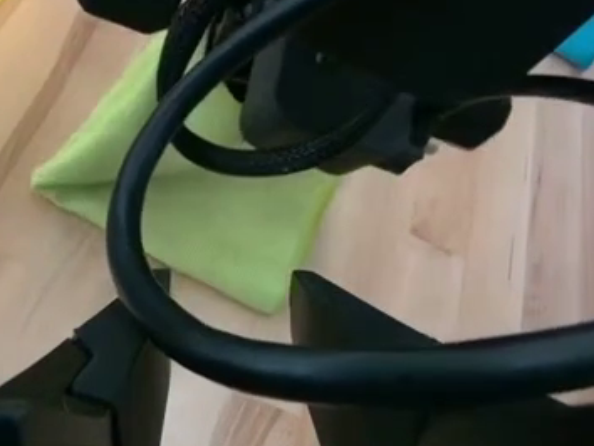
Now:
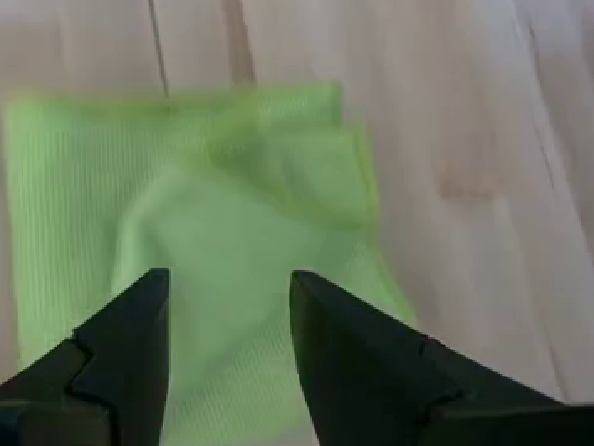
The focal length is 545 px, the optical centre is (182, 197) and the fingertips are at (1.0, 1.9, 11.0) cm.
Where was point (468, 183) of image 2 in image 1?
[438, 237]
